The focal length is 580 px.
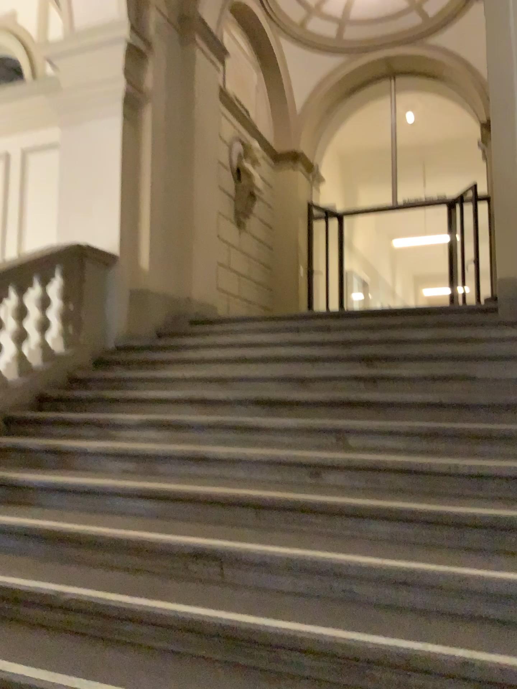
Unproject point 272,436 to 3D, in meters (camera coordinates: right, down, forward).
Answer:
(0.07, 0.53, 3.25)

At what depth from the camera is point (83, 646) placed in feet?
6.57

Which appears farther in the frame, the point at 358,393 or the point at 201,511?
the point at 358,393

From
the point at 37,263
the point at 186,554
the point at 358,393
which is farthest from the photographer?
the point at 37,263

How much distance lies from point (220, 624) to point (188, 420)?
1.75 metres

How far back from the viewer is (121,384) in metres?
4.23

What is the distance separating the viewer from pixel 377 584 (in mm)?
2049

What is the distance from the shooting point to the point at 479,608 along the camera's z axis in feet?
6.18

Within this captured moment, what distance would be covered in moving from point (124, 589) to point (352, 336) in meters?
2.68

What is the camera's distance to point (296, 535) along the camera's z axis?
2379 millimetres

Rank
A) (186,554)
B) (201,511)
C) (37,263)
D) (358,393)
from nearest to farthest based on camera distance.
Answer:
(186,554) < (201,511) < (358,393) < (37,263)

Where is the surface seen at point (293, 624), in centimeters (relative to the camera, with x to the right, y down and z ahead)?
(11, 90, 185)

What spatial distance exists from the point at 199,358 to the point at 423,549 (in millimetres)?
2690

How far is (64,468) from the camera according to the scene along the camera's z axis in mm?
3160

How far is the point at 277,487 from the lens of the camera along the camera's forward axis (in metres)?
2.74

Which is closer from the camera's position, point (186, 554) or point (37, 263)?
point (186, 554)

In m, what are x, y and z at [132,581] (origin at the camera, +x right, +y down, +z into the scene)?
(-0.49, 0.91, 2.21)

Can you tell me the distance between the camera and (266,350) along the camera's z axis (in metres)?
4.42

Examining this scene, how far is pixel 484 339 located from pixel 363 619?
2.51m

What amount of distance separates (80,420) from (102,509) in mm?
1047

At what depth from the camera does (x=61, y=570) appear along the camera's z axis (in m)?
2.33

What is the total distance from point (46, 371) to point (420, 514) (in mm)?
3109
